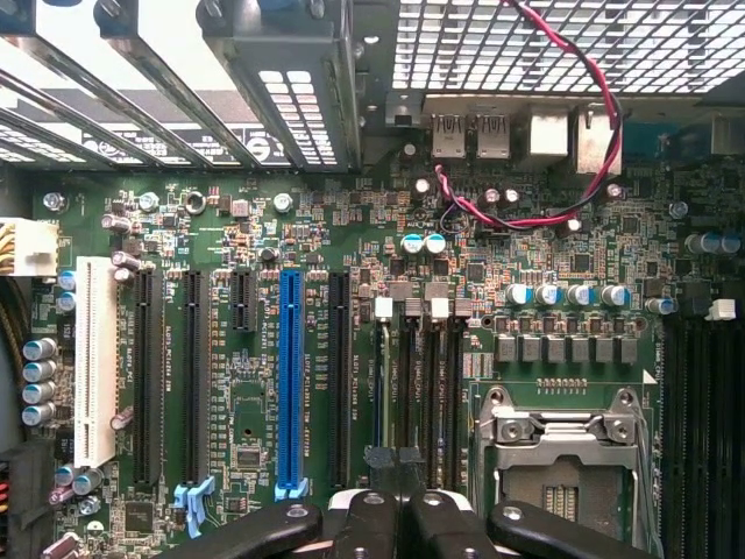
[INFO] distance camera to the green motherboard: 0.199 meters
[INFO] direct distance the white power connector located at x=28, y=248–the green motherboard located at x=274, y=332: 0.103 meters
